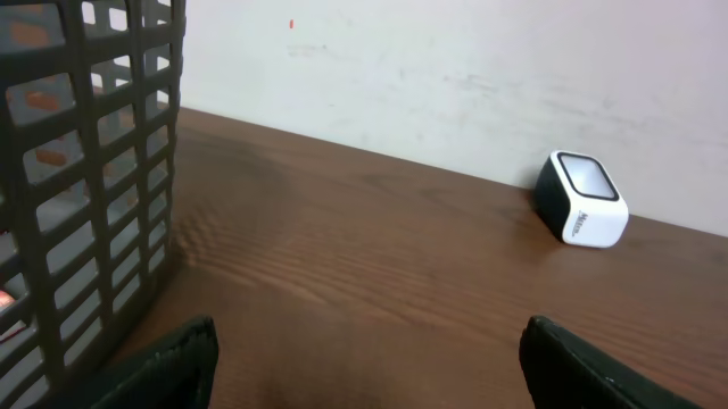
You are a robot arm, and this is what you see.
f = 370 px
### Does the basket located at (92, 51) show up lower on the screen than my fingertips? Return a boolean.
false

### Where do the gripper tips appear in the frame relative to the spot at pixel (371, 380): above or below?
above

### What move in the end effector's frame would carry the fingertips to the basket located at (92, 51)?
10.6 cm to the left, then 6.3 cm up, then 8.3 cm forward

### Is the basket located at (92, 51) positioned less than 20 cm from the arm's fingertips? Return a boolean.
true

